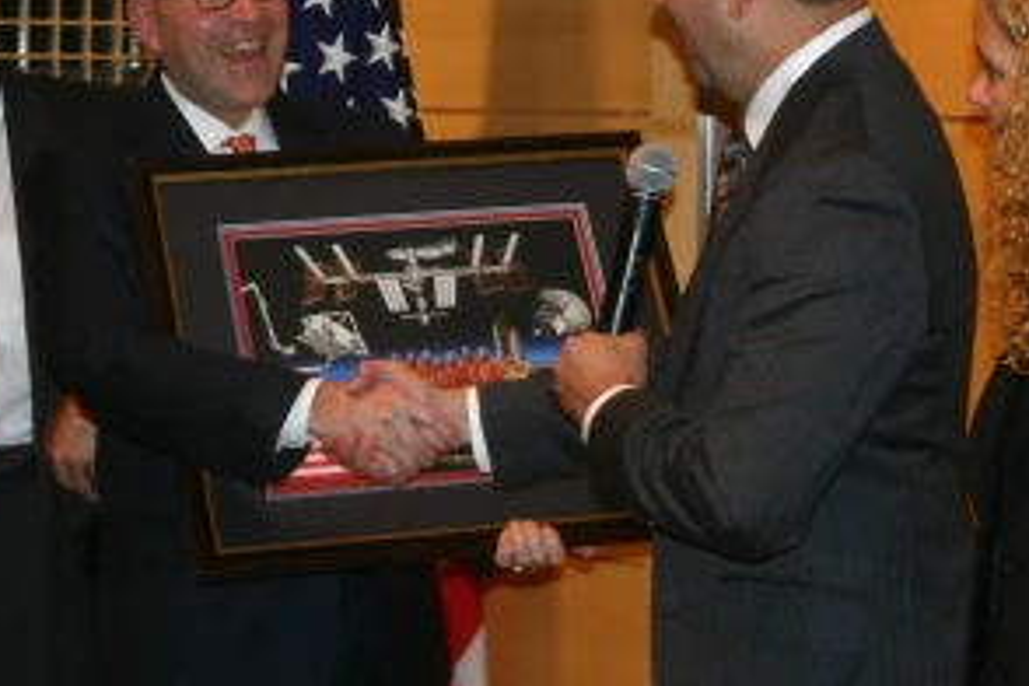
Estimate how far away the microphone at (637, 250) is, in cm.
340.6
